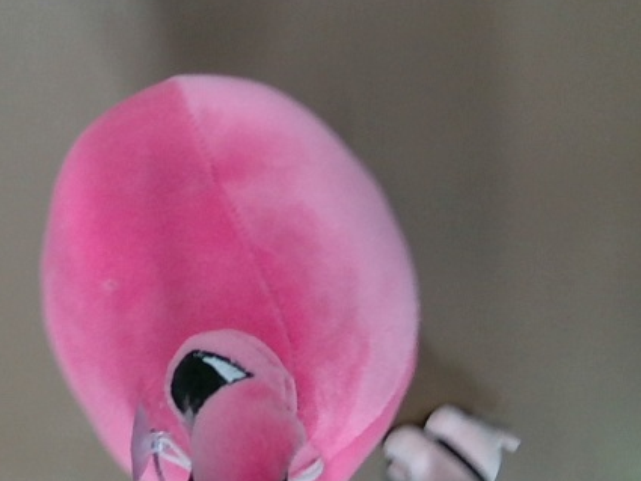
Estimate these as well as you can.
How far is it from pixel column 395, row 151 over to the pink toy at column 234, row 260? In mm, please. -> About 316 mm, straight-line.
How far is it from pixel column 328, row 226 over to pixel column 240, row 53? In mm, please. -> About 261 mm, straight-line.
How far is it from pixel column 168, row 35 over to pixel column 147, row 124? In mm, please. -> About 216 mm, straight-line.
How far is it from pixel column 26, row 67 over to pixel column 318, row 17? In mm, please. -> About 200 mm, straight-line.
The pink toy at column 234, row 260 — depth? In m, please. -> Looks like 0.180 m.
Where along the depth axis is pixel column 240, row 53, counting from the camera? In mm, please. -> Maybe 406 mm.
